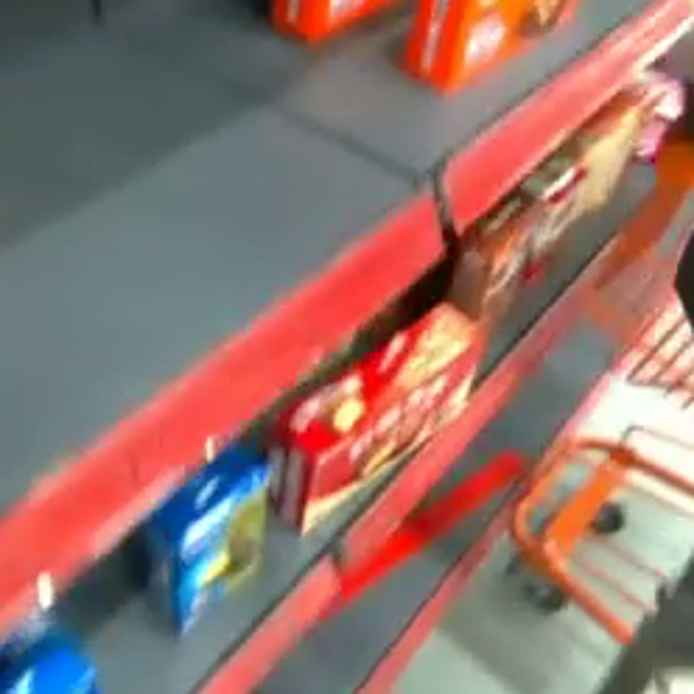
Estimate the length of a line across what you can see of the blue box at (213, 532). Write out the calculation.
Real span ≈ 11.4 cm
Endpoints: (152, 587), (267, 485)
Apparent span = √((267 − 152)² + (587 − 485)²) = 154 px
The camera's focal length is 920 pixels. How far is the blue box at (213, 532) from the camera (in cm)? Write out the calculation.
Depth = focal length × real span ÷ apparent span = 920 × 11.4 ÷ 154 = 68.1 cm
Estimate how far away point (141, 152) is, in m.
0.501
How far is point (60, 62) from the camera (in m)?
0.549
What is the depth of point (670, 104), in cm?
82.8
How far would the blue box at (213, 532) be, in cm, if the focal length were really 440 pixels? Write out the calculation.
Depth = focal length × real span ÷ apparent span = 440 × 11.4 ÷ 154 = 32.6 cm
